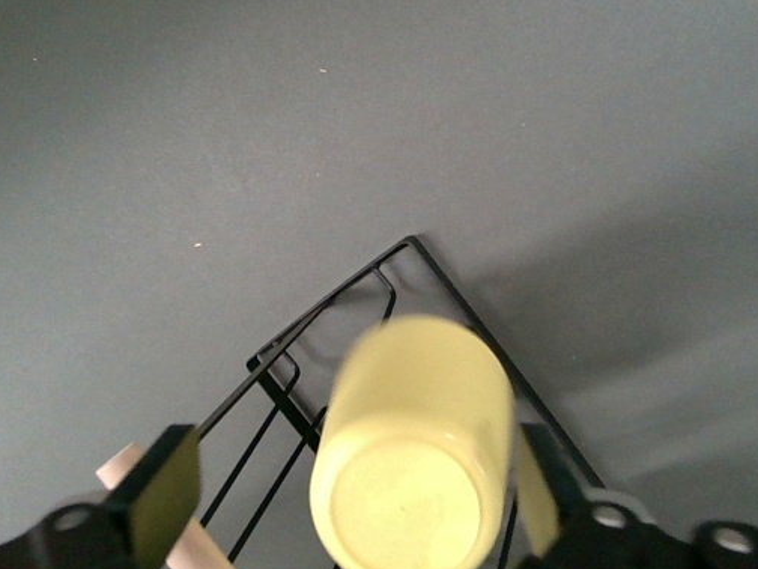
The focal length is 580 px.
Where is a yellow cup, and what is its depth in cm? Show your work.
Position in the image: (408, 480)
Endpoints: (324, 432), (506, 478)
Apparent size = √((506 - 324)² + (478 - 432)²) = 188 px
True size ≈ 5.4 cm
Depth = focal length × true size / apparent size = 580 × 5.4 / 188 = 16.7 cm
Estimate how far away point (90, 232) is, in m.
0.366
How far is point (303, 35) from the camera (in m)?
0.305
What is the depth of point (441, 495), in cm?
15.9
